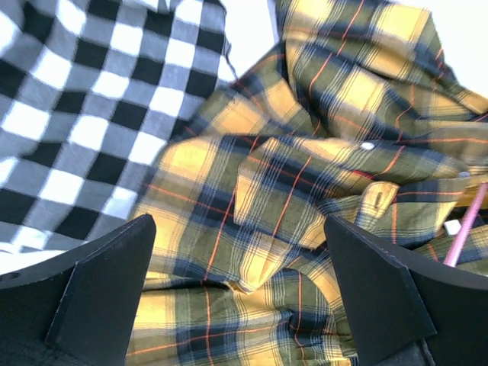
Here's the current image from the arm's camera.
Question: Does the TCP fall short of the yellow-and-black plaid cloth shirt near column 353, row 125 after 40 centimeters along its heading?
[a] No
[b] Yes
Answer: [a]

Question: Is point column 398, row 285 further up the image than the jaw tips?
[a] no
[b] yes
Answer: [a]

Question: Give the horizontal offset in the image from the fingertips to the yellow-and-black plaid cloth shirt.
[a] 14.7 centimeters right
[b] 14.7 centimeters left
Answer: [a]

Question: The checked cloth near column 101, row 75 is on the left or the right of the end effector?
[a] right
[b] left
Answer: [b]

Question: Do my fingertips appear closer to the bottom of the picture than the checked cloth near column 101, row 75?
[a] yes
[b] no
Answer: [a]

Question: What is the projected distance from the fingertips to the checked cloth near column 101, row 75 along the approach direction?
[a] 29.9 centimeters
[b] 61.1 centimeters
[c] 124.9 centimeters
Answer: [a]

